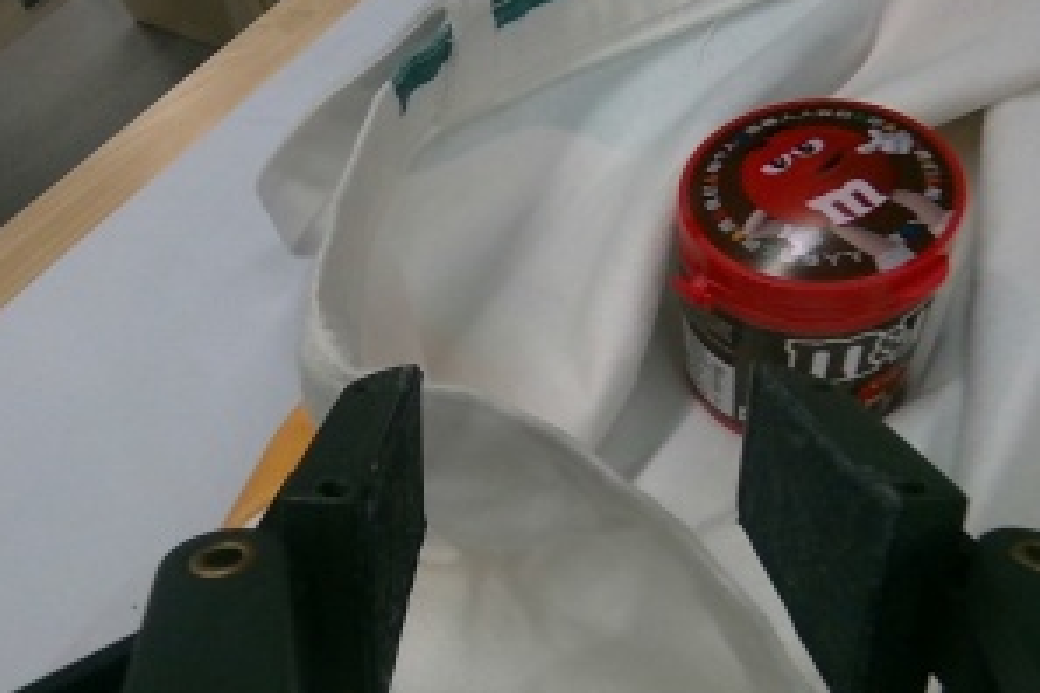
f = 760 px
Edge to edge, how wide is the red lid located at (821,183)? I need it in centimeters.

6.1 centimeters

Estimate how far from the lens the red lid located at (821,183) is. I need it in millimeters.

175 millimeters

